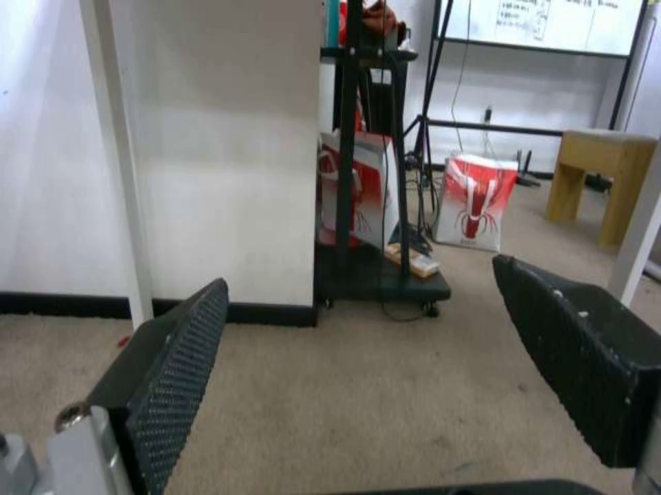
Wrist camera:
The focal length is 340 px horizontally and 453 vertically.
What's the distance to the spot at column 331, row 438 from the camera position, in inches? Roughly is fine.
26 in from the camera.
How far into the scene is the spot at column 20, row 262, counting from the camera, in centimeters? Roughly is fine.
86 cm, roughly.
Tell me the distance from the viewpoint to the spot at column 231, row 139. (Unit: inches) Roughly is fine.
31 in from the camera.
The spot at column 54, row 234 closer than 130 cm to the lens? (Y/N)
Y
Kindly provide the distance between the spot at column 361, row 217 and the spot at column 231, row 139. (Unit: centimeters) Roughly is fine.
They're about 47 cm apart.
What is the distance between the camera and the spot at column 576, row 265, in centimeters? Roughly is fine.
That's 146 cm.
